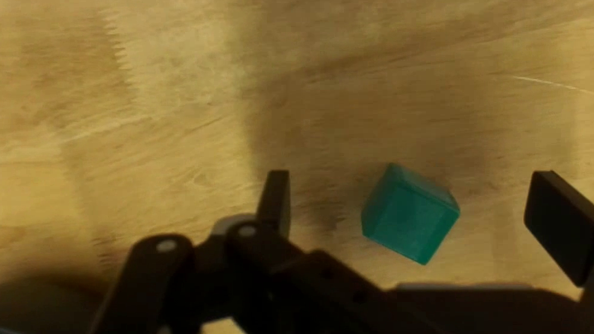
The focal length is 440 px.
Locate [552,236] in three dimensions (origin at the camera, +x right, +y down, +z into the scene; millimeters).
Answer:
(83, 23, 139)

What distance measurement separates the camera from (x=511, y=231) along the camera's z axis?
22.0 centimetres

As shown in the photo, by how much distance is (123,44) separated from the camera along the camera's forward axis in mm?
216

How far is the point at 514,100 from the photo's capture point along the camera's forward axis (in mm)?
202

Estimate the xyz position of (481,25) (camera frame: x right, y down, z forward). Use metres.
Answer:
(0.084, -0.065, 0.195)

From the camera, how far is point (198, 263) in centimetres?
11.2

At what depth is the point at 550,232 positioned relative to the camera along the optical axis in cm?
14.0

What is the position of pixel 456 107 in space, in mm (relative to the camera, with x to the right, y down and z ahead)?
(77, -29, 206)

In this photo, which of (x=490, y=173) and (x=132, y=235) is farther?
(x=132, y=235)

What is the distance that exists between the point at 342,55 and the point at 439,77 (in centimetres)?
4.7

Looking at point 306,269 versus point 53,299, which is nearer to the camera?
point 306,269

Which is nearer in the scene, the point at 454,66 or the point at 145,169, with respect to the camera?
the point at 454,66

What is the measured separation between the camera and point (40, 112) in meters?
0.230

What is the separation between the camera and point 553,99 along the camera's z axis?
0.200m

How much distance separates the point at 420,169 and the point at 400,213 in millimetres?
34

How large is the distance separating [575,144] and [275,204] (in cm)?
16.1

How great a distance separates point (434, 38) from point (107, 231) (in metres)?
0.194

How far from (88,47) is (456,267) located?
21.4cm

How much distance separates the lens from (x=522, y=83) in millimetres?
199

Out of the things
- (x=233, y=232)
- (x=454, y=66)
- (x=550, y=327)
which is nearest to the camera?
(x=550, y=327)

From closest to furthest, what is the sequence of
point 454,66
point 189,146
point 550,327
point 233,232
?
point 550,327 < point 233,232 < point 454,66 < point 189,146

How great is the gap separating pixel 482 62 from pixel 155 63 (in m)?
0.155

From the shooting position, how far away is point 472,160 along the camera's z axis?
0.696ft
